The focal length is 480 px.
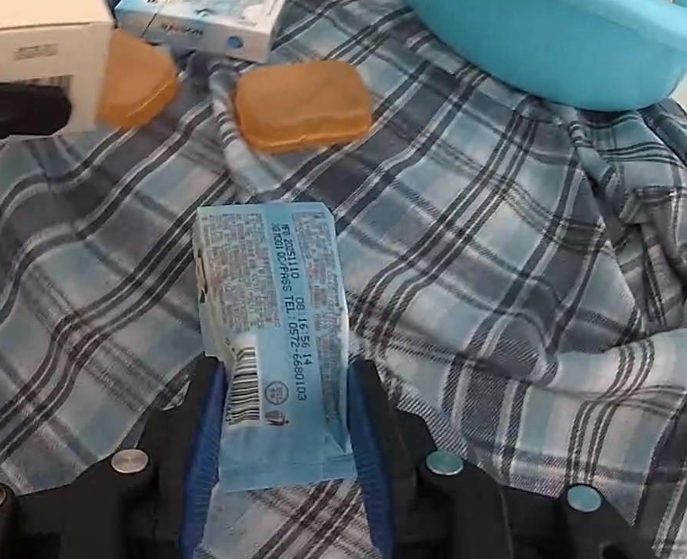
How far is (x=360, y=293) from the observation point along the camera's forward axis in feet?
0.576

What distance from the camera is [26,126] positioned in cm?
12.5

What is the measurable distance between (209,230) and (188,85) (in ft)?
0.406

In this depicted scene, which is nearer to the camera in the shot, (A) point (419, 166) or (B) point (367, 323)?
(B) point (367, 323)

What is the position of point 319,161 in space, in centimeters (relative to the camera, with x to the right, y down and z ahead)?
(-1.0, -5.2, 20.7)

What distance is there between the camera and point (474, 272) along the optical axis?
0.634 feet

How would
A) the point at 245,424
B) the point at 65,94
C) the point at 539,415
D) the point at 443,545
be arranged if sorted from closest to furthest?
the point at 443,545 → the point at 245,424 → the point at 65,94 → the point at 539,415

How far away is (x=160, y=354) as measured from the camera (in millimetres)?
162

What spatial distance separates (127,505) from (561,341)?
0.556ft

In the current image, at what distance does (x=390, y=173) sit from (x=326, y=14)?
128 millimetres

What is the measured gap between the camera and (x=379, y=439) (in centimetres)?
8.9

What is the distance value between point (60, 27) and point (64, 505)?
0.439ft

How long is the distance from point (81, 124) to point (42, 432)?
11.5 centimetres

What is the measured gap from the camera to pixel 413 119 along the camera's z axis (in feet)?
0.754

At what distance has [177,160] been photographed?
19.9 centimetres

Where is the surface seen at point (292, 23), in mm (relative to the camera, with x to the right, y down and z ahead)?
(-27, -151, 253)

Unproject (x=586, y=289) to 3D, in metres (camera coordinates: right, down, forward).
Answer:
(0.106, 0.005, 0.188)

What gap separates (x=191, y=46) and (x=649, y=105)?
0.925ft

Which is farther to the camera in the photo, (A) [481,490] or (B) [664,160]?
(B) [664,160]

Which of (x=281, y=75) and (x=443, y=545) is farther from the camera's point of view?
(x=281, y=75)

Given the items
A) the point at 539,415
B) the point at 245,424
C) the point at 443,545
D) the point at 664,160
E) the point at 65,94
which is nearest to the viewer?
the point at 443,545

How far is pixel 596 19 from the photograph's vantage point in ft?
0.520

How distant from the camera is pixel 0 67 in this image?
109mm
